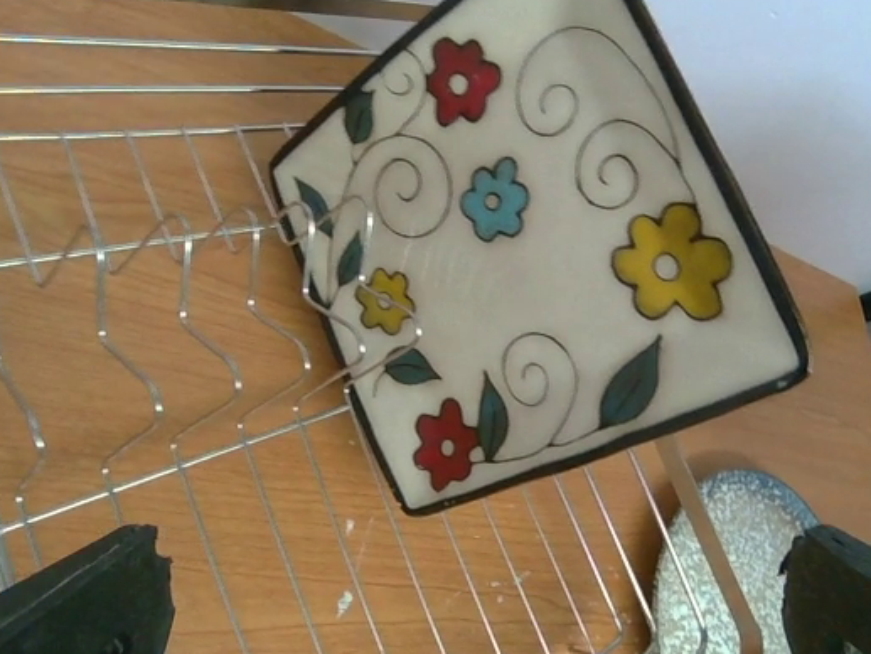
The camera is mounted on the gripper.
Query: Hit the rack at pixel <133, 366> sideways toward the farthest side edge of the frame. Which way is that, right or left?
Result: right
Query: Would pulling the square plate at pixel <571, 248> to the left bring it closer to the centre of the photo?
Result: yes
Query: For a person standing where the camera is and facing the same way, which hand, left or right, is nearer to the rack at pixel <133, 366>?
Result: left
